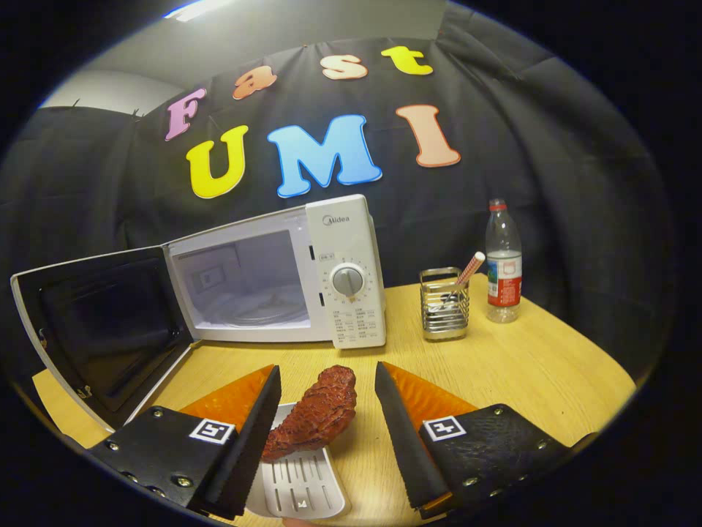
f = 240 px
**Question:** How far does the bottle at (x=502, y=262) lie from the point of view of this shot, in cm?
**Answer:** The camera is 29.8 centimetres from the bottle at (x=502, y=262).

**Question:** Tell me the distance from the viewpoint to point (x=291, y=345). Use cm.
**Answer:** Approximately 34.3 centimetres.

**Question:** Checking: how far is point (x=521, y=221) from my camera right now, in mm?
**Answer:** Roughly 618 millimetres from the viewpoint.

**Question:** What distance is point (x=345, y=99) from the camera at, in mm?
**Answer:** I'd estimate 654 millimetres.

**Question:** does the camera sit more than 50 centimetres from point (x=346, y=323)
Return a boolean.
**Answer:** false

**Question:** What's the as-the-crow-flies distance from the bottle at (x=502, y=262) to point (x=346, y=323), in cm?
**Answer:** approx 24.4 centimetres

